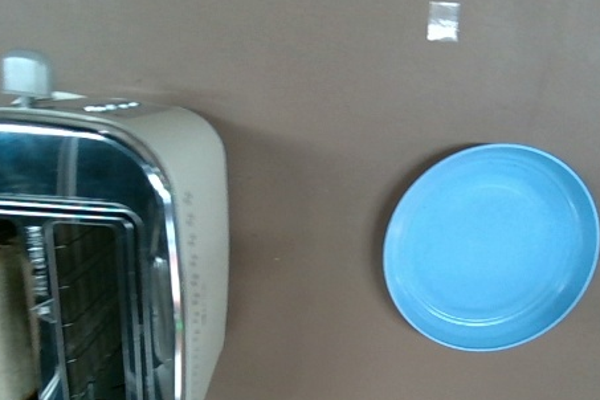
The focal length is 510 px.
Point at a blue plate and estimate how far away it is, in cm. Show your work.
Location: (490, 248)
Edges: (384, 247), (599, 247)
Span in the image = 599 − 384 = 215 px
Real span ≈ 19.8 cm
Depth = focal length × real span / span in the image = 510 × 19.8 / 215 = 47.0 cm
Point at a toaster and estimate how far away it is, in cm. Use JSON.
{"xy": [107, 188], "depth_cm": 26.8}
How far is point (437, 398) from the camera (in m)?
0.539
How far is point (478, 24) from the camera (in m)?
0.423
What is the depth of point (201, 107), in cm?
43.2
